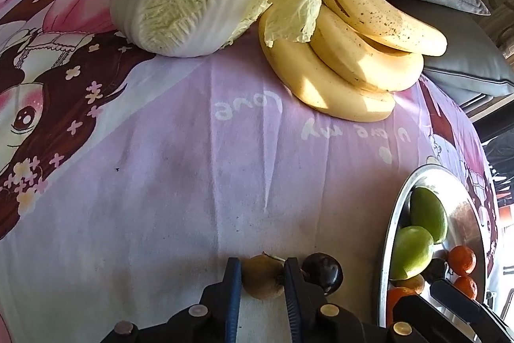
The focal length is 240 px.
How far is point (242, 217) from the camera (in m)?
0.143
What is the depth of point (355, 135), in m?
0.199
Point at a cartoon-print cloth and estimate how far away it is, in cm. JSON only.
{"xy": [108, 173], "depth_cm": 12.0}
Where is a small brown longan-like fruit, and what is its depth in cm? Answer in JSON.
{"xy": [261, 273], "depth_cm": 12.4}
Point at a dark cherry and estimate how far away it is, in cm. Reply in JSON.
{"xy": [321, 269], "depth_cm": 13.8}
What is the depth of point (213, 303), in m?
0.086
